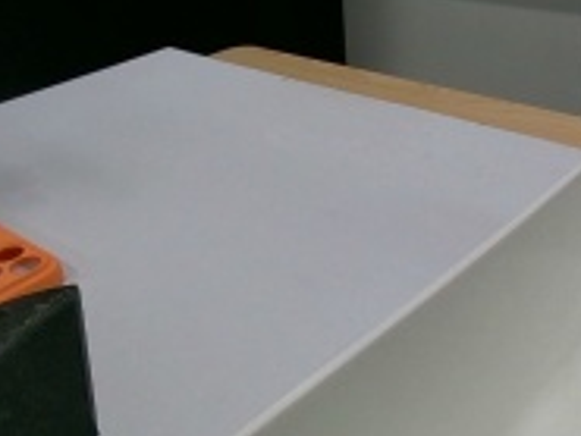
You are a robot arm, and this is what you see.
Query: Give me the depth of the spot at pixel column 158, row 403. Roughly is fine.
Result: around 289 millimetres
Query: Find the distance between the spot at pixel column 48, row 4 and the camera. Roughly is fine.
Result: around 1218 millimetres
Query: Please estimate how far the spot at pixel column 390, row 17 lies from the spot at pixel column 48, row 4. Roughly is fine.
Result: around 900 millimetres
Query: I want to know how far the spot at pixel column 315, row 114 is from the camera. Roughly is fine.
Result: around 553 millimetres
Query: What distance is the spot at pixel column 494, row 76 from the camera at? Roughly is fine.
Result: around 1653 millimetres
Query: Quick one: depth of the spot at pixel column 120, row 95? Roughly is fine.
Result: around 658 millimetres
